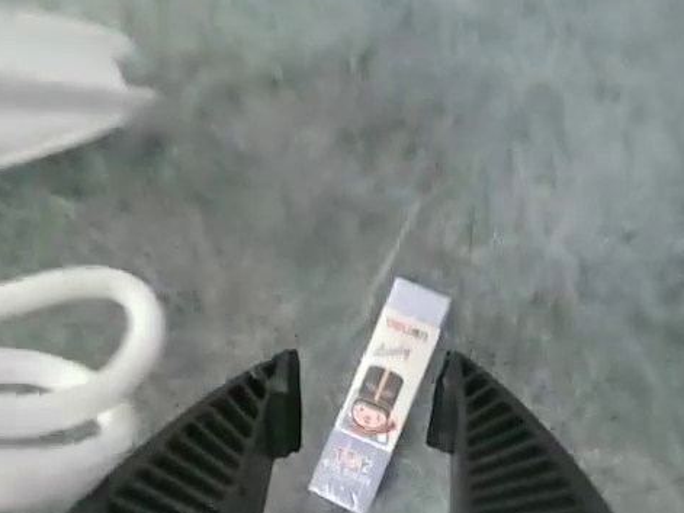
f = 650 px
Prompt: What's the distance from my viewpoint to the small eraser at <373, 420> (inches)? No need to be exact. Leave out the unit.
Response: 7

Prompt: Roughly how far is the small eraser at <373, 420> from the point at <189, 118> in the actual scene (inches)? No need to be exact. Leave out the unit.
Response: 4

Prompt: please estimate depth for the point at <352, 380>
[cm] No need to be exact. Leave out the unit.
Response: 19

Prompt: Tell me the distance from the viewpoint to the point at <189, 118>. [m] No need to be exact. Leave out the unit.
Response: 0.21

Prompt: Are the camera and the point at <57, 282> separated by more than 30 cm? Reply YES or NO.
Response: NO.

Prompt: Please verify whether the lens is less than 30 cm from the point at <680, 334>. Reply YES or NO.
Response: YES.

